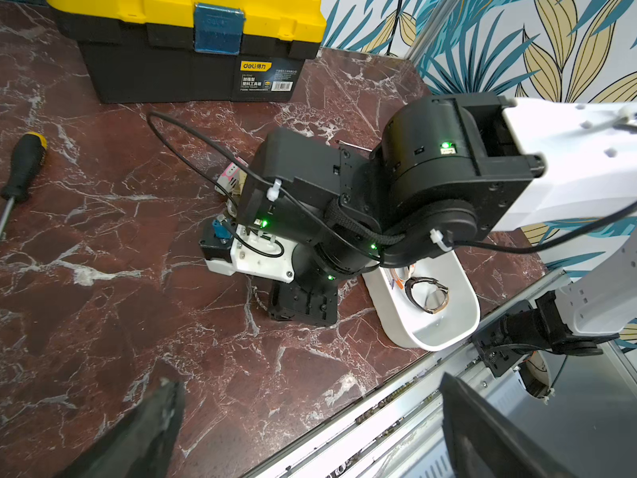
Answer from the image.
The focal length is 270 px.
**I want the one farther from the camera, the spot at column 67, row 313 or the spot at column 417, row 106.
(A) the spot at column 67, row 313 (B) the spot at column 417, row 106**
A

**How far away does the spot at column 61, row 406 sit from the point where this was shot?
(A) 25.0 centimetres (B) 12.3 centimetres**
A

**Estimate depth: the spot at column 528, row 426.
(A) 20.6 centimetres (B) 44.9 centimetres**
B

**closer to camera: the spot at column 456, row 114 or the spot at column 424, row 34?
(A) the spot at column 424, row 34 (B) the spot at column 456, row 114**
B

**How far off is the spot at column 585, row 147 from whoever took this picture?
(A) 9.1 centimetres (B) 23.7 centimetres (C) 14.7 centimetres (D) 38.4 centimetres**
C

